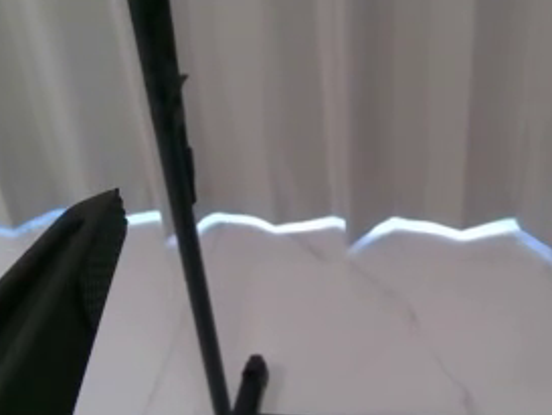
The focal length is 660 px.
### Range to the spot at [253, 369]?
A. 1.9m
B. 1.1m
B.

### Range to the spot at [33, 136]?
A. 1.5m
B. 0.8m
A.

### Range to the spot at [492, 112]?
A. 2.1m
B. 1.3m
B.

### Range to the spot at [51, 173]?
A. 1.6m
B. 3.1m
A.

